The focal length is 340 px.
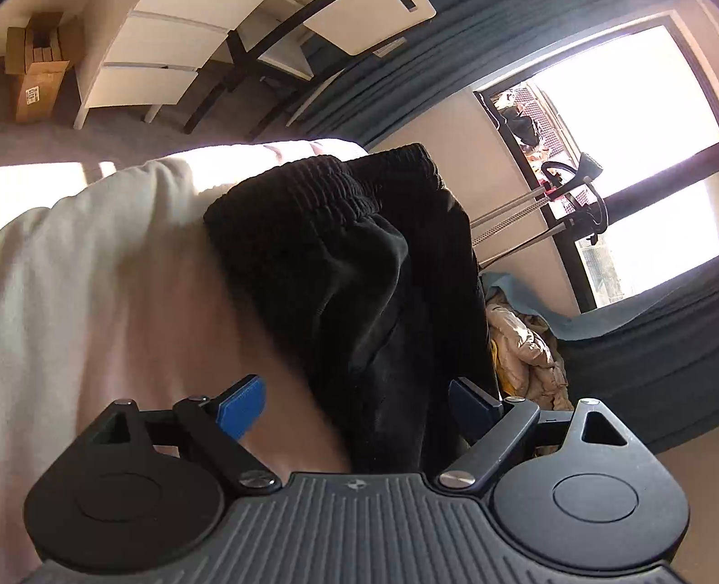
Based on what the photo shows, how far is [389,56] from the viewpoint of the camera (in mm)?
1335

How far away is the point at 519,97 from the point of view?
4.736 ft

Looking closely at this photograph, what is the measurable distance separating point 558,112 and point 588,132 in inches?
7.48

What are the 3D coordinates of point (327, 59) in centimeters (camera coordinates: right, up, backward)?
(-14.8, 108.4, -130.8)

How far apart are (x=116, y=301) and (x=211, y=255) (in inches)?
2.93

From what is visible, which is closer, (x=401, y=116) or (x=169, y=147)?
(x=169, y=147)

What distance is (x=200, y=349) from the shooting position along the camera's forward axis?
17.1 centimetres

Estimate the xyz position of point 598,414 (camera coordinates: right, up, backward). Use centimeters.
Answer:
(7.0, -3.5, -7.7)

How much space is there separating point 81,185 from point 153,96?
1.150 feet

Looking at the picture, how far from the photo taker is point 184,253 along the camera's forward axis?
7.16 inches

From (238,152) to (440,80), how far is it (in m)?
1.409

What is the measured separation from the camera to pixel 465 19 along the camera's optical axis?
1.133 metres

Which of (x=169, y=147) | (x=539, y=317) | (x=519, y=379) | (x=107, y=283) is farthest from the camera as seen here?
(x=539, y=317)

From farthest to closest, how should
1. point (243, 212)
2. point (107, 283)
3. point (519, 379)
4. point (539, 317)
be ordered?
point (539, 317) > point (519, 379) > point (243, 212) > point (107, 283)

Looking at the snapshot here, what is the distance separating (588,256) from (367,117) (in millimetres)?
1341

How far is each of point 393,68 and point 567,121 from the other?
931 mm

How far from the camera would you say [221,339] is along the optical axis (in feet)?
0.605

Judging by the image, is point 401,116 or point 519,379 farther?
point 401,116

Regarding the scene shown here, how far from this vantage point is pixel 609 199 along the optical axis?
1.343 m

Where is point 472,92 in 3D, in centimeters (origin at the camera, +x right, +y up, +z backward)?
(53.4, 94.5, -134.3)

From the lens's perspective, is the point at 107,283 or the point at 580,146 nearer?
the point at 107,283

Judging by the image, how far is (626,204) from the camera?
1.306 meters

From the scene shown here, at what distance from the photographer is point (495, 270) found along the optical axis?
61.15 inches
